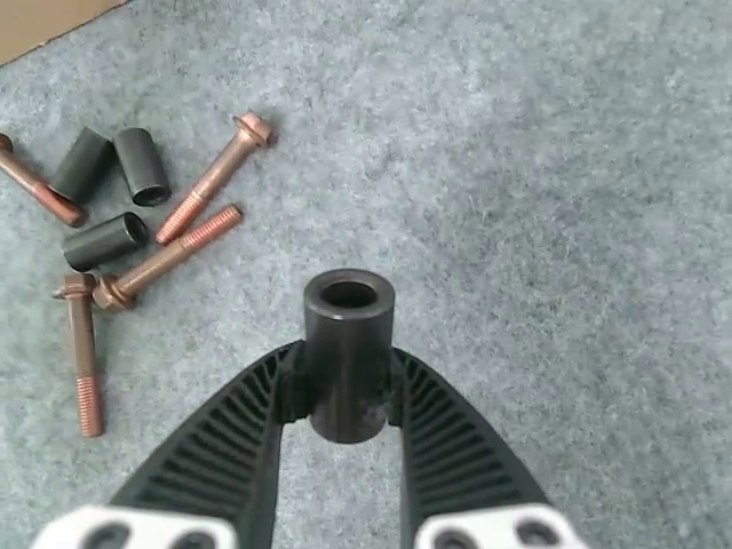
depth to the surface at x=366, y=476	21.1cm
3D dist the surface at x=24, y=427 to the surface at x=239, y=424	20.8cm
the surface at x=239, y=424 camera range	9.9cm
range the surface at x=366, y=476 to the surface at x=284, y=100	17.6cm
